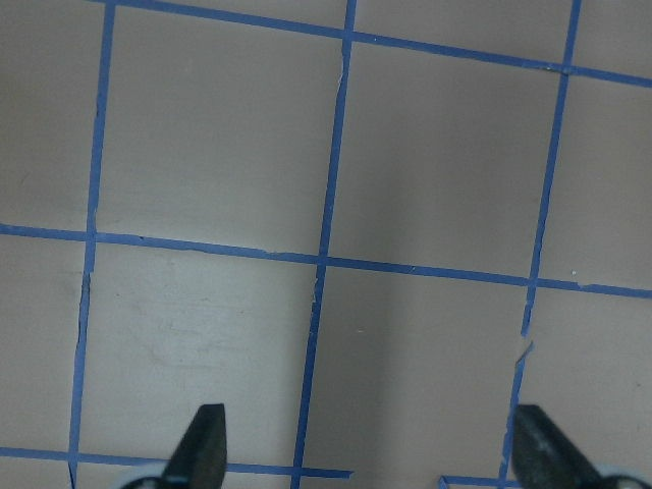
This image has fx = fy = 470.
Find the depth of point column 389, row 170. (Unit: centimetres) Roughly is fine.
Approx. 51 centimetres.
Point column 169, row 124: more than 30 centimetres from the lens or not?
Yes.
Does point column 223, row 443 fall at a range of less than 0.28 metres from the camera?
Yes.
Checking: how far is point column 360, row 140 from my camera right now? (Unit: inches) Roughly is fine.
Approx. 20 inches.
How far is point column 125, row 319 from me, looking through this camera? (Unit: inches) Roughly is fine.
Approx. 19 inches.
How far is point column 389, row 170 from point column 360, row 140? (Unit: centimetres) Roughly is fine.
Approx. 5 centimetres.
